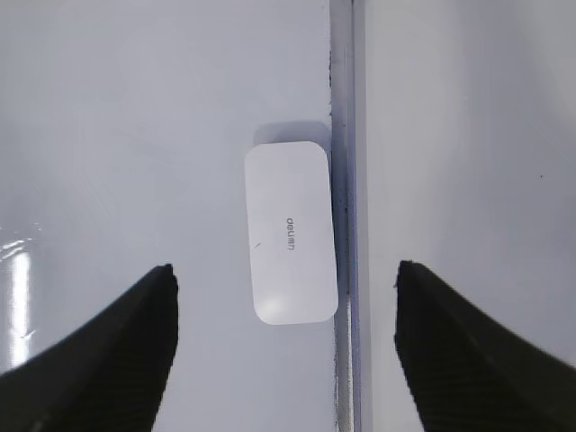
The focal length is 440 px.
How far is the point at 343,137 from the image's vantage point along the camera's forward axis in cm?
34.6

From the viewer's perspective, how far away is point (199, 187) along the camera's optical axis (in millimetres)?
352

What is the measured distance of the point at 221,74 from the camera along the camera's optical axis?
352mm

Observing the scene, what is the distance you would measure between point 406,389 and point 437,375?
290 millimetres

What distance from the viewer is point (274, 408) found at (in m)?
0.348

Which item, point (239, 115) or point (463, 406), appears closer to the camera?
point (463, 406)

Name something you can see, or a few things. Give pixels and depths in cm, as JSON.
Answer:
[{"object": "eraser", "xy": [291, 233], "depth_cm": 31.7}]

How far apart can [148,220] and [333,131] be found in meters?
0.163

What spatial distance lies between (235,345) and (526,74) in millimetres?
315

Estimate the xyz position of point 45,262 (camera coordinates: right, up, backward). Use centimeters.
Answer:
(-19.4, -5.0, -35.2)

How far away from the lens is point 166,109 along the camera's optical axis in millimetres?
353

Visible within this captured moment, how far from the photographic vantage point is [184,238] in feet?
1.155

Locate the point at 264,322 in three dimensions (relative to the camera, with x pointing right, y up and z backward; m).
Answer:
(-0.021, -0.098, -0.351)

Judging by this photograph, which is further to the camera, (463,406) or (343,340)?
(343,340)

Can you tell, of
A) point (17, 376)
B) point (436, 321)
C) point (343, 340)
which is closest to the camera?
point (17, 376)

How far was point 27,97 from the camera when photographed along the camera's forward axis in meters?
0.354

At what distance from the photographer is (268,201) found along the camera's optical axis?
1.045 feet
